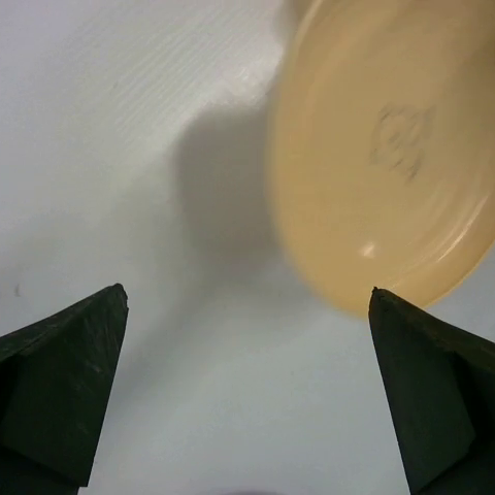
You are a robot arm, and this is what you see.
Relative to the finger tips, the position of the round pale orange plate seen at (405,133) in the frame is higher.
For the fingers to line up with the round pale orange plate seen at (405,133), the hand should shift 8.5 cm right.
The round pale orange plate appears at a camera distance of 22.9 cm.
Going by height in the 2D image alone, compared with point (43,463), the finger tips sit higher.
